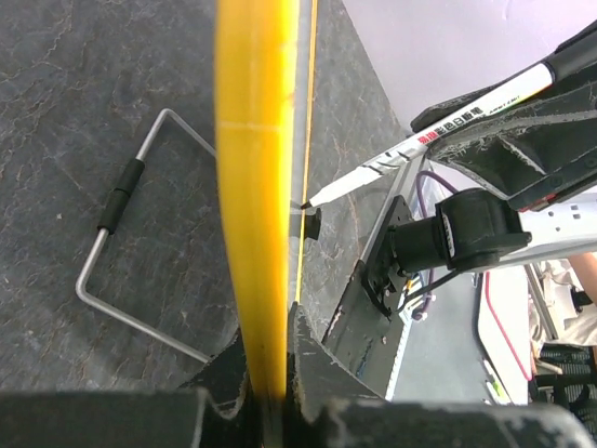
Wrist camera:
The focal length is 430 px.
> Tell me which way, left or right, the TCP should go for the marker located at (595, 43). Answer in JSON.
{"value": "right"}
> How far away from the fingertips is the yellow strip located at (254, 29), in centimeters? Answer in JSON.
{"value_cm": 11.0}
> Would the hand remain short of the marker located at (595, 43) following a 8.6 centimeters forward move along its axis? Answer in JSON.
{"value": true}
